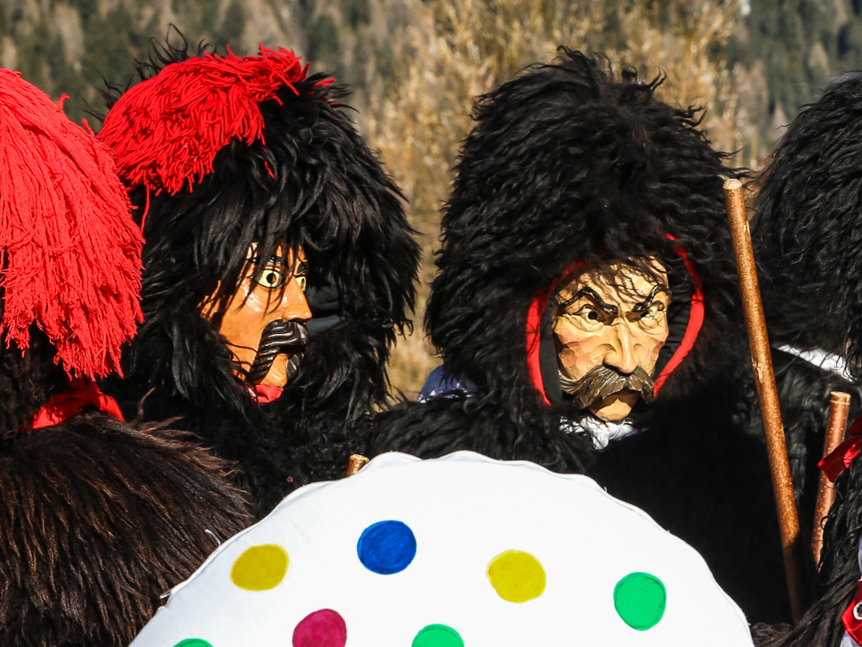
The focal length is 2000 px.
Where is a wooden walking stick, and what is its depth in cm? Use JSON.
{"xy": [765, 391], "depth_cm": 266.3}
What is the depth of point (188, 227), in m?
2.860
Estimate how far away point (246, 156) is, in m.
2.876
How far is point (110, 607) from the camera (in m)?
2.327
